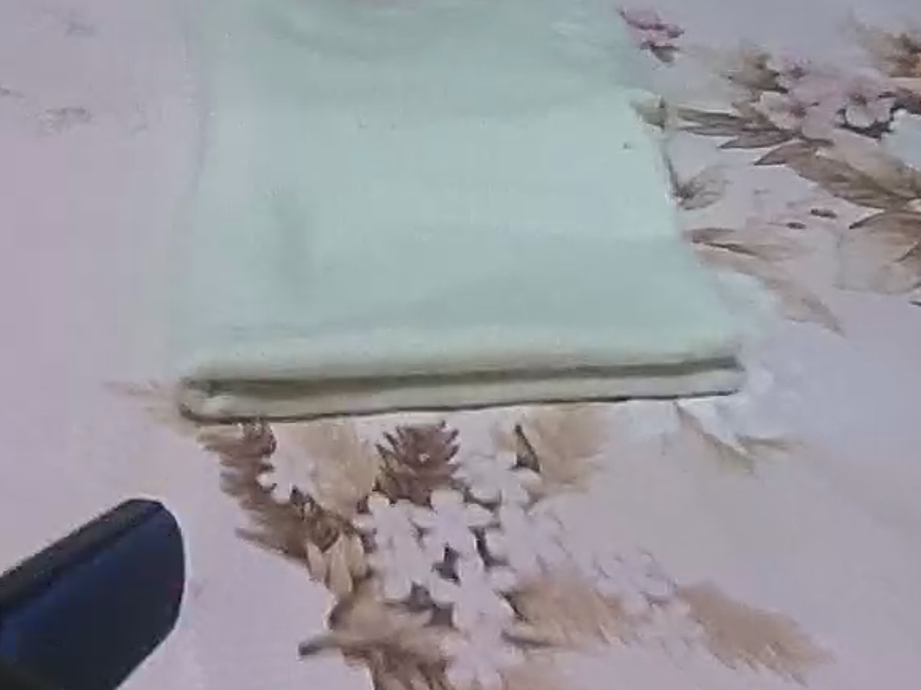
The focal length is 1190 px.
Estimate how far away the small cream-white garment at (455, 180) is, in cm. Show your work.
True size ≈ 13.7 cm
Opposite edges: (191, 191), (670, 172)
Size in pixels = sqrt((670 - 191)^2 + (191 - 172)^2) = 479 px
Distance = focal length * true size / size in pixels = 1190 * 13.7 / 479 = 34.0 cm
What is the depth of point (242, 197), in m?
0.314
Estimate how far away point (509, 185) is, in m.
0.332
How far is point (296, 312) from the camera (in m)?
0.283
